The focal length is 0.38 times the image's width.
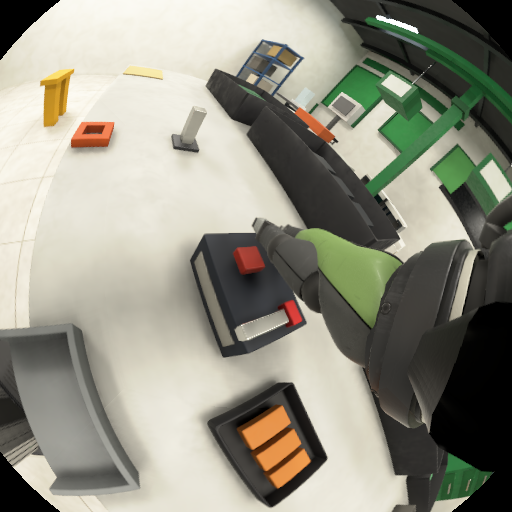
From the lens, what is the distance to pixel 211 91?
0.733m

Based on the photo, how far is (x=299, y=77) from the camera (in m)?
3.757

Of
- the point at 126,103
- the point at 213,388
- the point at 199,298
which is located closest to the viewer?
the point at 213,388

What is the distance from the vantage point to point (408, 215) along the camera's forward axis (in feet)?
11.540

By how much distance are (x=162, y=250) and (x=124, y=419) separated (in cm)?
20.3

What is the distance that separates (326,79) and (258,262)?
22.672ft

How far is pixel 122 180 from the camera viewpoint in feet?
0.786

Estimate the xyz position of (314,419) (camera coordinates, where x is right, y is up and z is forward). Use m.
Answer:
(0.086, -0.241, 0.205)

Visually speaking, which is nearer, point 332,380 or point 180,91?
point 332,380

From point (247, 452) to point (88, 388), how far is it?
0.180m

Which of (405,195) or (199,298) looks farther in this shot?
(405,195)

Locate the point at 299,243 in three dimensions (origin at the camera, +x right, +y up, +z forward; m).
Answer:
(0.025, 0.007, 0.108)

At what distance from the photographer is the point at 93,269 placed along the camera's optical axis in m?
0.164

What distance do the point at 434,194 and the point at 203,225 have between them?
507.3 centimetres

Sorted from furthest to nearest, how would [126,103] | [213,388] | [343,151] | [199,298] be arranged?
[343,151] > [126,103] > [199,298] > [213,388]

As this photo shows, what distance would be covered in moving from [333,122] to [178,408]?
3.570 metres

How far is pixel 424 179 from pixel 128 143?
5219 mm

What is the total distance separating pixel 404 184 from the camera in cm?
346.7

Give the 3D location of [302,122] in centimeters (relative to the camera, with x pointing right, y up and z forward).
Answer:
(21.4, 61.4, 72.9)

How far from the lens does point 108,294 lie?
0.164 m

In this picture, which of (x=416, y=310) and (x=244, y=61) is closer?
(x=416, y=310)

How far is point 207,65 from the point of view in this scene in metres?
2.836

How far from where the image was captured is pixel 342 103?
220.1 cm
